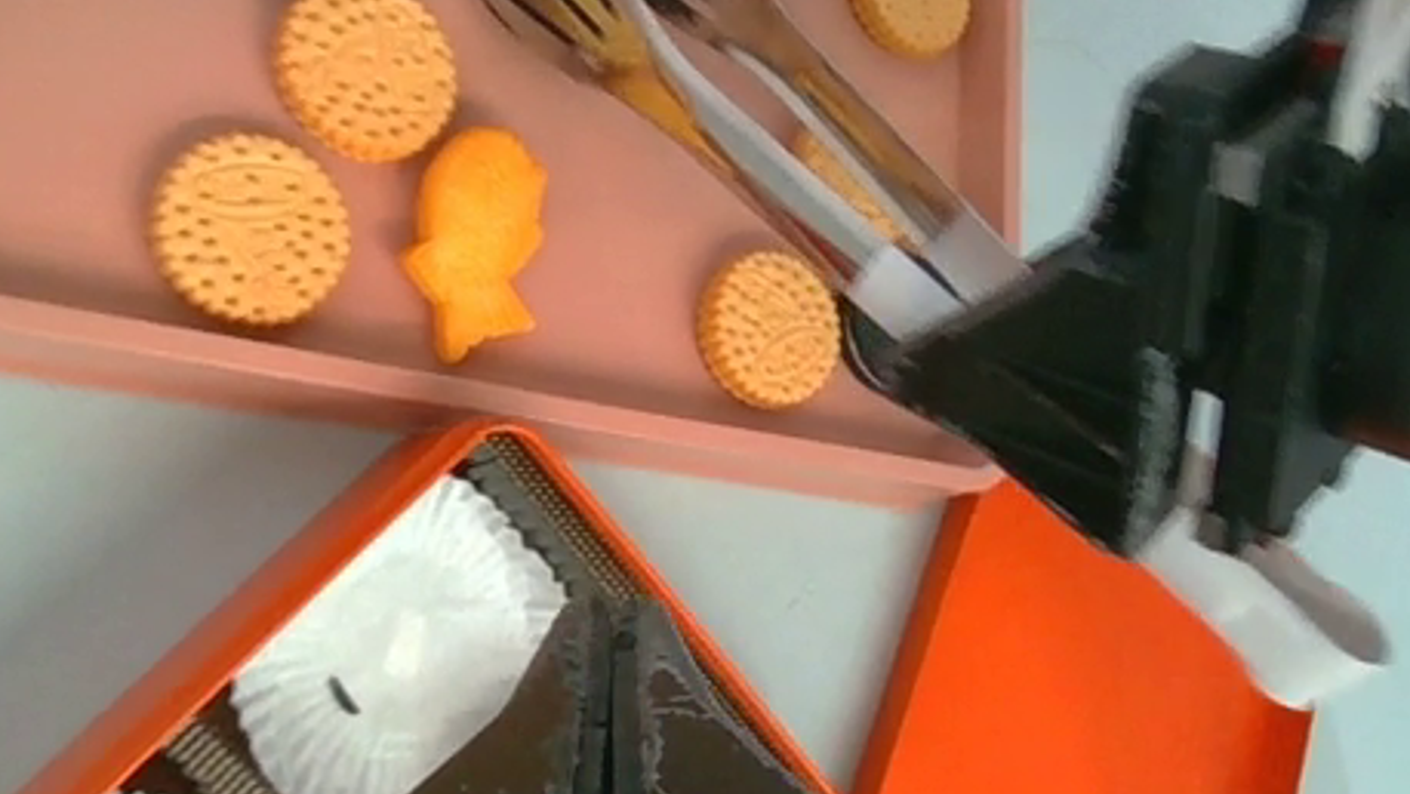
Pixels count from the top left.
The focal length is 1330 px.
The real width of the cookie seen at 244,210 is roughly 5cm.
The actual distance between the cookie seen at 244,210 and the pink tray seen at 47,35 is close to 6cm.
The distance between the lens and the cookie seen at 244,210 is 32cm.
